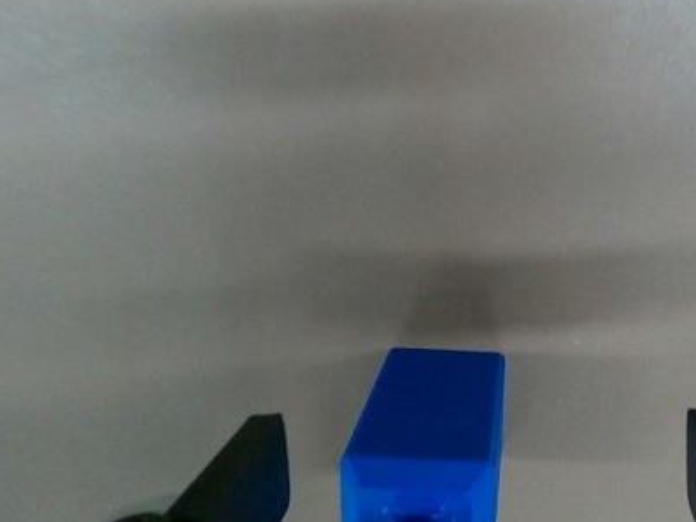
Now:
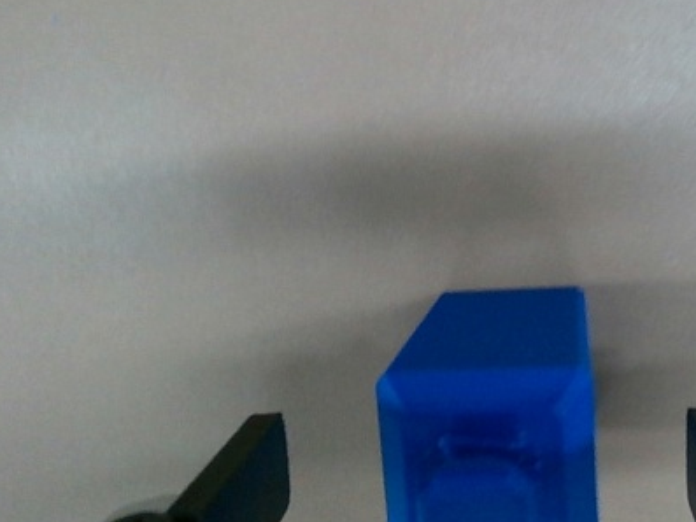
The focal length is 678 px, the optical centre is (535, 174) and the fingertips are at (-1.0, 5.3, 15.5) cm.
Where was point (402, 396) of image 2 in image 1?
[358, 474]
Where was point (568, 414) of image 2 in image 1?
[476, 496]
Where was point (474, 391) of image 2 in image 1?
[410, 476]
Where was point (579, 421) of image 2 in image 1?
[485, 499]
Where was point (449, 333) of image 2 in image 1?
[394, 410]
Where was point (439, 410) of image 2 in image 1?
[384, 487]
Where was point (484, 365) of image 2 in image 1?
[419, 454]
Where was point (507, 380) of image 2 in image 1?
[434, 470]
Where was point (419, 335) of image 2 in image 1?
[371, 405]
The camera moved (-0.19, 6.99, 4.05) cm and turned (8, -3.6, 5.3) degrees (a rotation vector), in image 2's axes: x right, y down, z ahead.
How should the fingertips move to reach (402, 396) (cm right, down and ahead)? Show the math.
In image 1: (358, 474)
Lens distortion: small
Without the rotation = (358, 474) rotated by (-8, 3.6, -5.3) degrees = (426, 605)
Parallax in y = 605 - 396 = 209 px
Pixels from centre = 605 - 174 = 431 px
Depth = (focal length * move down - pixels from centre * move ahead) / parallax = (678 * 6.99 - 431 * 4.05) / 209 = (4739.22 - 1745.55) / 209 = 2993.67 / 209 = 14.3 cm
Right of the camera = (x - centre x) * depth / focal length = (402 - 535) * 14.3 / 678 = -2.8 cm
Down from the camera = (y - centre y) * depth / focal length = (396 - 174) * 14.3 / 678 = 4.7 cm
From the fingertips = (right, down, depth) - fingertips = (-2.8, 4.7, 14.3) - (-1.0, 5.3, 15.5) = (-1.8, -0.6, -1.2) cm
Between the fingers? yes
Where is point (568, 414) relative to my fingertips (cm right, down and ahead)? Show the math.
In image 1: (476, 496)
Lens distortion: small
Without the rotation = (476, 496) rotated by (-8, 3.6, -5.3) degrees = (553, 623)
Parallax in y = 623 - 414 = 209 px
Pixels from centre = 623 - 174 = 449 px
Depth = (focal length * move down - pixels from centre * move ahead) / parallax = (678 * 6.99 - 449 * 4.05) / 209 = (4739.22 - 1818.45) / 209 = 2920.77 / 209 = 14.0 cm
Right of the camera = (x - centre x) * depth / focal length = (568 - 535) * 14.0 / 678 = 0.7 cm
Down from the camera = (y - centre y) * depth / focal length = (414 - 174) * 14.0 / 678 = 5.0 cm
From the fingertips = (right, down, depth) - fingertips = (0.7, 5.0, 14.0) - (-1.0, 5.3, 15.5) = (1.7, -0.3, -1.5) cm
Between the fingers? yes
